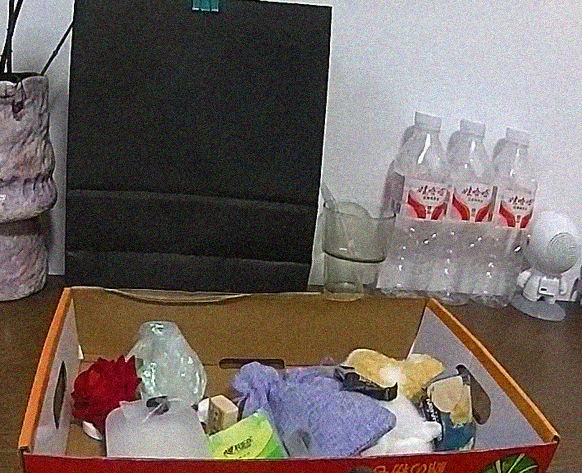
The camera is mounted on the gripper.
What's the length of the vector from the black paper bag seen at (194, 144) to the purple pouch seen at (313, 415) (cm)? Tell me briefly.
It's about 31.1cm.
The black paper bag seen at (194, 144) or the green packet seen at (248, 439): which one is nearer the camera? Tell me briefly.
The green packet.
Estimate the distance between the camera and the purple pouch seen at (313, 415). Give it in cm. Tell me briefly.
39.7cm from the camera.
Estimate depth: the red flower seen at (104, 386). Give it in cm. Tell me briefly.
Maybe 40.2cm.
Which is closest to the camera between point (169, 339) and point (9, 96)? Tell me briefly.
Point (169, 339), it seems.
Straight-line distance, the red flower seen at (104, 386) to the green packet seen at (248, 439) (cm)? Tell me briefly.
The distance is about 10.8cm.
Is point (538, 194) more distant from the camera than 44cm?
yes
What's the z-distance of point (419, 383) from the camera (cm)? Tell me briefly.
Roughly 44.7cm.
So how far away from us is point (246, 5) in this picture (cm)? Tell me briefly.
It's roughly 57.7cm from the lens.
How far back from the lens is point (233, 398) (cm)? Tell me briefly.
Maybe 48.6cm.
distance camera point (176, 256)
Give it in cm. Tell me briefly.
It's about 62.2cm away.
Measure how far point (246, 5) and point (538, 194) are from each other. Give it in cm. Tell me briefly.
approx 47.0cm
